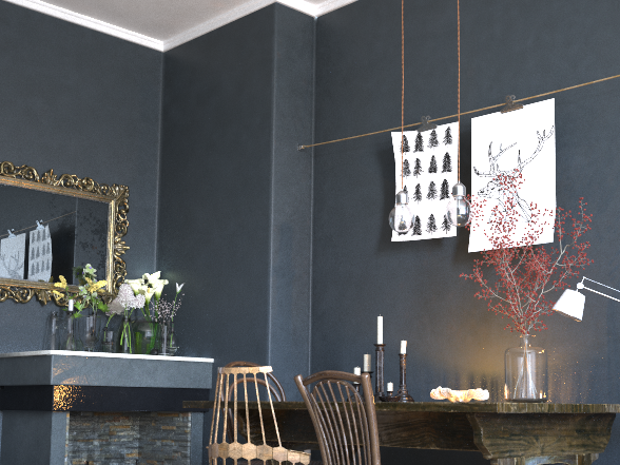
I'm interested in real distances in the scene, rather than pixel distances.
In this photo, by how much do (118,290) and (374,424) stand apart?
313cm

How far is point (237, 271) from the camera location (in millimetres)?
5269

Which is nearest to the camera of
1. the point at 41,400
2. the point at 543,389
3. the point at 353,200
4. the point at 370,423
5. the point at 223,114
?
the point at 370,423

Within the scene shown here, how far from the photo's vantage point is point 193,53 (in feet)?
19.3

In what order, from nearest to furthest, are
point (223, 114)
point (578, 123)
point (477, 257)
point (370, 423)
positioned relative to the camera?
point (370, 423) → point (578, 123) → point (477, 257) → point (223, 114)

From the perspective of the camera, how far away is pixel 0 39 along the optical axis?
17.7ft

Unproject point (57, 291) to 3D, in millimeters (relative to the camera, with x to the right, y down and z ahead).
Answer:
(-1409, 333, 5285)

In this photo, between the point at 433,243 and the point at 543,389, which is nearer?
the point at 543,389

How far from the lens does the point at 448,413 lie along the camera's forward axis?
10.4 ft

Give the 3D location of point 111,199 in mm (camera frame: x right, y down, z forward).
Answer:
(-1187, -191, 5690)

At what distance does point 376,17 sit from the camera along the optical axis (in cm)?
516

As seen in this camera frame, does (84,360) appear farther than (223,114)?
No

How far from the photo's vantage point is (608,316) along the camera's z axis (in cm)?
386

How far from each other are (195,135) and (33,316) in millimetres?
1438

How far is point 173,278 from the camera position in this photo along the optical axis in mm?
5726

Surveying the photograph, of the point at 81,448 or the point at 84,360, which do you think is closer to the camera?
the point at 84,360

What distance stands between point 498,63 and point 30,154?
8.75 ft

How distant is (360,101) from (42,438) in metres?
2.43

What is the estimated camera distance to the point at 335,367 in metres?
5.02

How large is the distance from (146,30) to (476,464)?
132 inches

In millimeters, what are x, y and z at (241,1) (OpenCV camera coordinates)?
(-385, -1314, 5477)

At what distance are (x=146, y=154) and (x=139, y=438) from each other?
175 cm

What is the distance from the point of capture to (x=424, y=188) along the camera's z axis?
181 inches
